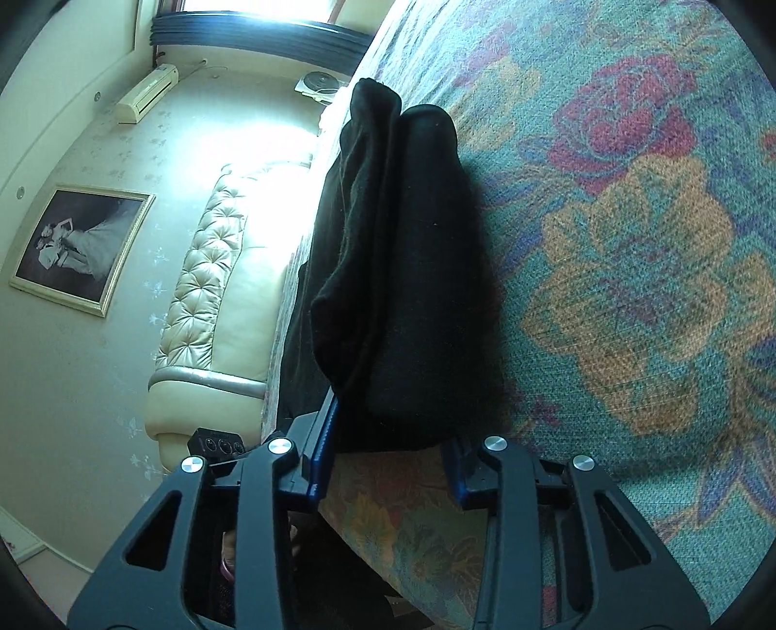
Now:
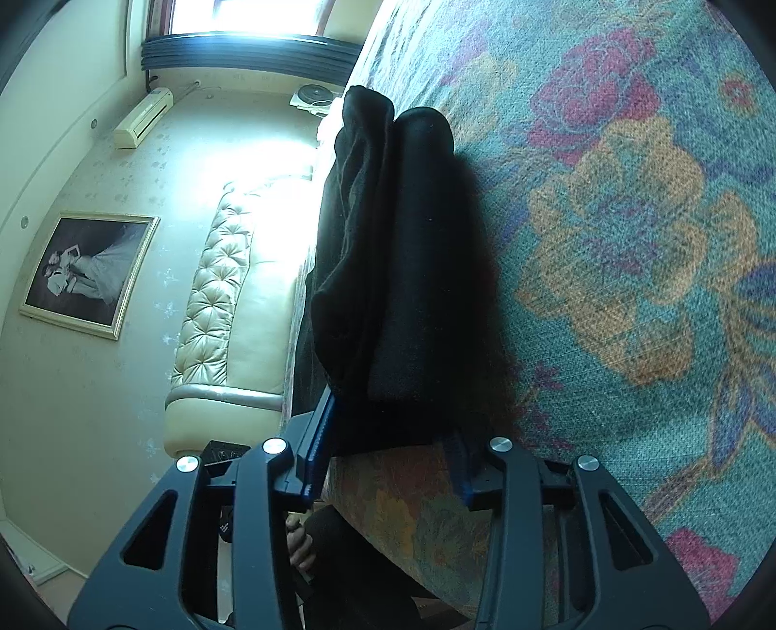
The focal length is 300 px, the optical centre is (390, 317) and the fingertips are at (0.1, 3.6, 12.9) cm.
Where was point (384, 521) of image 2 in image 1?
[365, 526]
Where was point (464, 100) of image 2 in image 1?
[479, 105]
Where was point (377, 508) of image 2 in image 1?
[358, 511]
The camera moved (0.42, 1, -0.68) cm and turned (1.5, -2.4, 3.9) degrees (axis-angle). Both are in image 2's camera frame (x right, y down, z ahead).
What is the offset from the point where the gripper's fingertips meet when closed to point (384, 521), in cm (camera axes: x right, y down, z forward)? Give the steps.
Same point in image 1: (365, 526)
Lens distortion: too large to triangulate
Estimated depth ≈ 18.7 cm
Right of the camera ≈ -0.4 cm
Down from the camera ≈ 15.3 cm
From the fingertips = (right, down, depth) - fingertips = (-0.4, 15.3, 18.7) - (0.1, 3.6, 12.9) = (-0.5, 11.7, 5.8) cm
Is that point where the fingertips would close? no
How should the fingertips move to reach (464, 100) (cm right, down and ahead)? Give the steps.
Same point in image 1: (479, 105)
Lens distortion: large, but it mostly cancels out here
Corrected for the turn = (479, 105) rotated by (-1.5, 2.4, -3.9) degrees = (477, 108)
Shift in x = 477 - 464 = 13 px
Pixels from centre = 477 - 390 = 87 px
Depth = (focal length * move right - pixels from centre * move ahead) / shift = (300 * 0.42 - 87 * (-0.68)) / 13 = (126 - (-59.16)) / 13 = 185.16 / 13 = 14.2 cm
Right of the camera ≈ 4.5 cm
Down from the camera ≈ -13.2 cm
From the fingertips = (right, down, depth) - fingertips = (4.5, -13.2, 14.2) - (0.1, 3.6, 12.9) = (4.4, -16.8, 1.3) cm
Is that point where the fingertips would close? no
